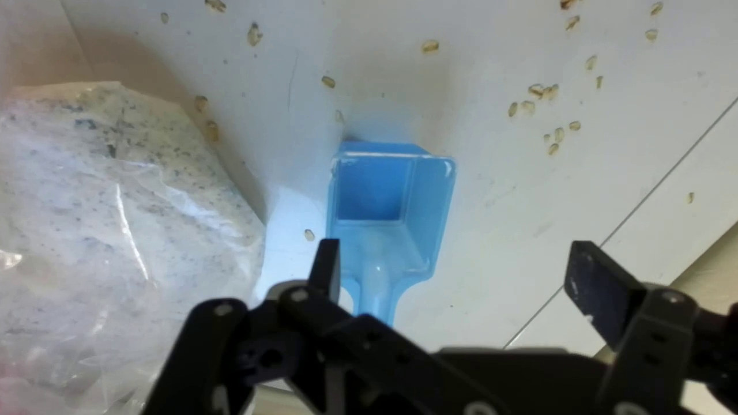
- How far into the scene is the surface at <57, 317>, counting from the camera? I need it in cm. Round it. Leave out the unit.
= 25
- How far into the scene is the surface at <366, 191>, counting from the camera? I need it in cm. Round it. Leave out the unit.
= 26
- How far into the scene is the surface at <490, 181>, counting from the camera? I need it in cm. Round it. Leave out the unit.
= 27
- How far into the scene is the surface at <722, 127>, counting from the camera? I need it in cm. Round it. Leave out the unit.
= 27
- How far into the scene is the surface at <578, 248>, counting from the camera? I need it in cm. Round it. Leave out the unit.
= 15
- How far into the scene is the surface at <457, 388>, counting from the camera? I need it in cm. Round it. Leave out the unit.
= 7
